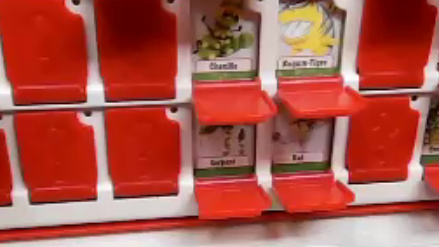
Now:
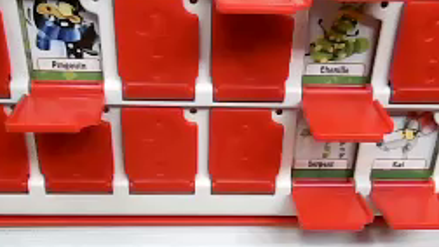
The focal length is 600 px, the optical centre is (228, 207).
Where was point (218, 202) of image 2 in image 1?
[122, 207]
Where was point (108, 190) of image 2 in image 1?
[7, 202]
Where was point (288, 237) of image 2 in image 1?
[197, 239]
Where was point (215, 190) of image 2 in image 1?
[117, 194]
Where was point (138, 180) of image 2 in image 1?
[38, 188]
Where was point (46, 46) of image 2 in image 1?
out of view
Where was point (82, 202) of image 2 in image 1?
out of view
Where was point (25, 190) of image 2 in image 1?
out of view
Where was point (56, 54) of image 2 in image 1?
out of view
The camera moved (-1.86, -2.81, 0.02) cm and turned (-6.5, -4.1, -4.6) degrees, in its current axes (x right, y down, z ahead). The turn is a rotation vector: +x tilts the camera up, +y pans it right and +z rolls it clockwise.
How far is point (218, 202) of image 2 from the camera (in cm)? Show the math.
Same point in image 1: (122, 207)
Lens distortion: small
Without the rotation = (122, 207) rotated by (6.5, 4.1, 4.6) degrees = (168, 132)
Parallax in y = 132 − 202 = -70 px
Pixels from centre = 132 − 207 = -75 px
Depth = (focal length × move down − pixels from centre × move ahead) / parallax = (600 × (-2.81) − (-75) × 0.02) / (-70) = (-1686 − (-1.5)) / (-70) = -1684.5 / (-70) = 24.1 cm
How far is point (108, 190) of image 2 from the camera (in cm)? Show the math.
Same point in image 1: (7, 202)
Lens distortion: small
Without the rotation = (7, 202) rotated by (6.5, 4.1, 4.6) degrees = (57, 119)
Parallax in y = 119 − 190 = -71 px
Pixels from centre = 119 − 207 = -88 px
Depth = (focal length × move down − pixels from centre × move ahead) / parallax = (600 × (-2.81) − (-88) × 0.02) / (-71) = (-1686 − (-1.76)) / (-71) = -1684.24 / (-71) = 23.7 cm
